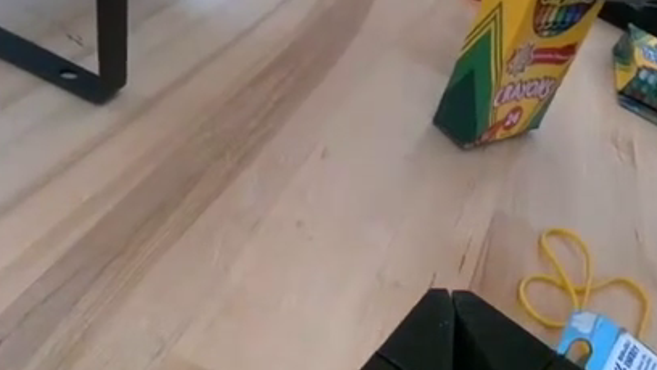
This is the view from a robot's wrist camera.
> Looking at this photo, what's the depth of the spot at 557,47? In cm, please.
Its depth is about 26.2 cm.
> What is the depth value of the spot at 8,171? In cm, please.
Maybe 19.7 cm.
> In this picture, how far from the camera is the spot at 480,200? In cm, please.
About 25.8 cm.
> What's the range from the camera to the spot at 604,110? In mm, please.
Looks like 372 mm.
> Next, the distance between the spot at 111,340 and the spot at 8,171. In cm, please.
About 7.5 cm.
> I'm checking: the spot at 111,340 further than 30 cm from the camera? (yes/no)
no
